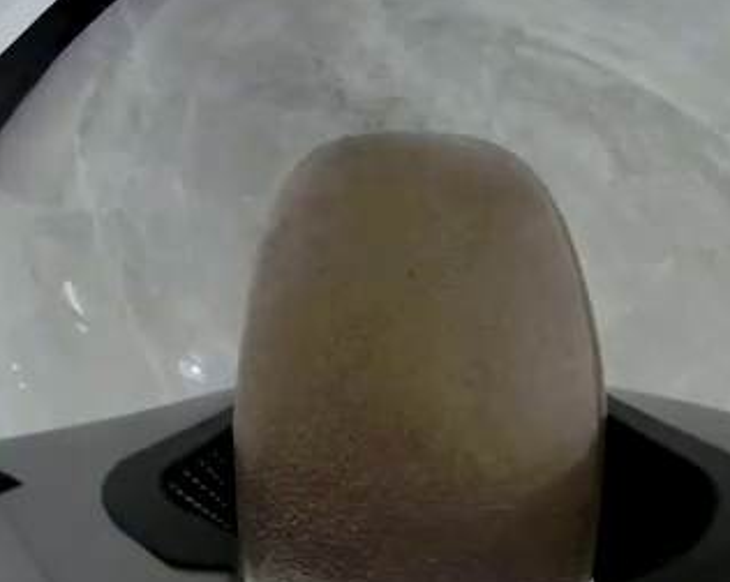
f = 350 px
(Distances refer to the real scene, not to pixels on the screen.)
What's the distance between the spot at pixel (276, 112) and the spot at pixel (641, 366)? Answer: Close to 204 mm.
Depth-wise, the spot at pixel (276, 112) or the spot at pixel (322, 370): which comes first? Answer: The spot at pixel (322, 370), by the look of it.
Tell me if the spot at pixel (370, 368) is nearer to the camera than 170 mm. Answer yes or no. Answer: yes
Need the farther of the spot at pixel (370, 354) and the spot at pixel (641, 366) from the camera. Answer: The spot at pixel (641, 366) is the more distant one.
